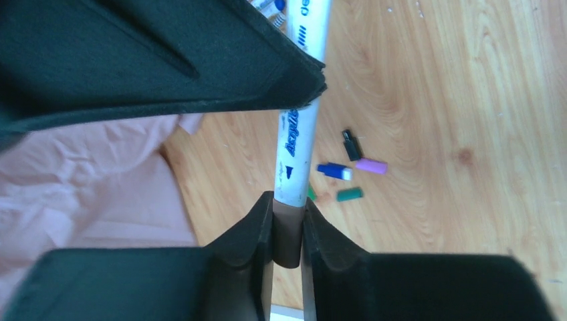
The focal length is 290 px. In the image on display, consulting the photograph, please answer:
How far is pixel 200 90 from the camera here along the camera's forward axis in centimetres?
8.0

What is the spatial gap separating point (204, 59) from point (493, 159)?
26.0 centimetres

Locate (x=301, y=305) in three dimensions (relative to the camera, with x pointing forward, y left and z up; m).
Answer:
(0.491, -0.023, -0.243)

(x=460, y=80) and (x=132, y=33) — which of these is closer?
(x=132, y=33)

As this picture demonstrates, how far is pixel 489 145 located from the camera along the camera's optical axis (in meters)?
0.241

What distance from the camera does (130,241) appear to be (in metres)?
0.511

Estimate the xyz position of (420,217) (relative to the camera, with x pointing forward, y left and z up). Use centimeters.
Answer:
(30.3, -14.0, -5.7)

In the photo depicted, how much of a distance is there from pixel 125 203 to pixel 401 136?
453 mm

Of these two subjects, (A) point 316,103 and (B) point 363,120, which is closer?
(A) point 316,103

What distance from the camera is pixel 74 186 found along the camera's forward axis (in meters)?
0.348

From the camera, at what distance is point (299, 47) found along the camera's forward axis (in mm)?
88

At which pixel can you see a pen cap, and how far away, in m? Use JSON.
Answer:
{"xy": [288, 234], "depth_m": 0.114}

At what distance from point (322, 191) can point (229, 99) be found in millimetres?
290

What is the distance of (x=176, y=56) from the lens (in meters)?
0.074

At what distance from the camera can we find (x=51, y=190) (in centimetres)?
32.3

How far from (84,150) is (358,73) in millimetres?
320

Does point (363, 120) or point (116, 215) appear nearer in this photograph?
point (363, 120)

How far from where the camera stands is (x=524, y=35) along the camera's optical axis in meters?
0.201
